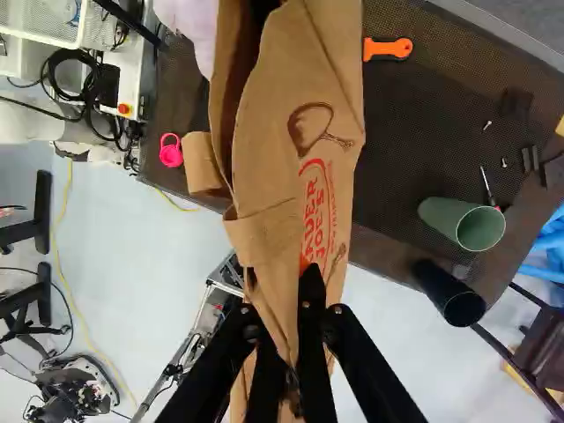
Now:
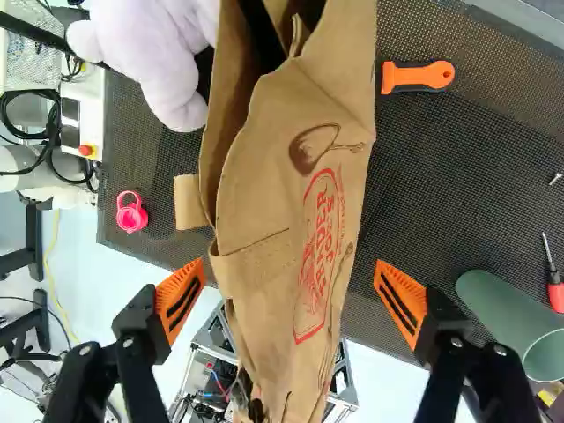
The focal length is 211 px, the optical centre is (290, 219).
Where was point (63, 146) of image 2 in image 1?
[101, 106]
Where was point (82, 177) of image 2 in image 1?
[112, 137]
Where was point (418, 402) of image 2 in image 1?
[400, 364]
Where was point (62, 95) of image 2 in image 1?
[105, 62]
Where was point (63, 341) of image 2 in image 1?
[64, 315]
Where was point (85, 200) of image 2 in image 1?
[113, 159]
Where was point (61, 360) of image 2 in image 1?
[62, 334]
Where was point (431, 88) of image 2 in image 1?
[397, 57]
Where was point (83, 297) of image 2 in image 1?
[88, 269]
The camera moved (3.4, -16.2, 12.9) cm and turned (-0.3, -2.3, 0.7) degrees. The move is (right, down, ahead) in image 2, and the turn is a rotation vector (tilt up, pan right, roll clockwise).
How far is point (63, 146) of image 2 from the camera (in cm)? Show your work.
In image 1: (101, 106)
Lens distortion: too large to triangulate
Depth ≈ 55.3 cm
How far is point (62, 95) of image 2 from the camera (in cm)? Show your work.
In image 1: (105, 62)
Lens distortion: too large to triangulate
Depth ≈ 51.6 cm
